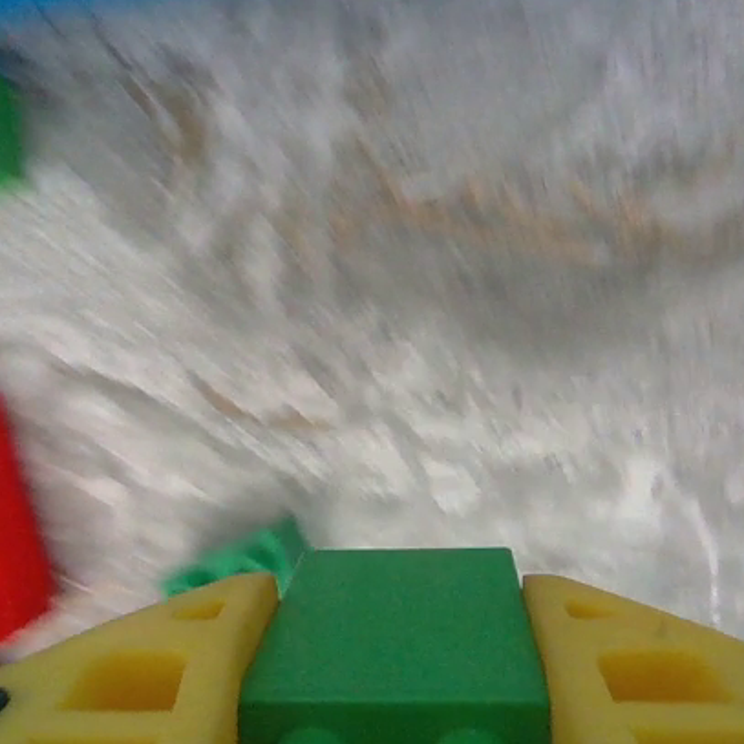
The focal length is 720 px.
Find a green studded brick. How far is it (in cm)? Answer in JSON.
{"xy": [393, 635], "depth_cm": 7.9}
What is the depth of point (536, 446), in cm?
17.7
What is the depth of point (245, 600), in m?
0.08
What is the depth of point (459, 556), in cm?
9.7
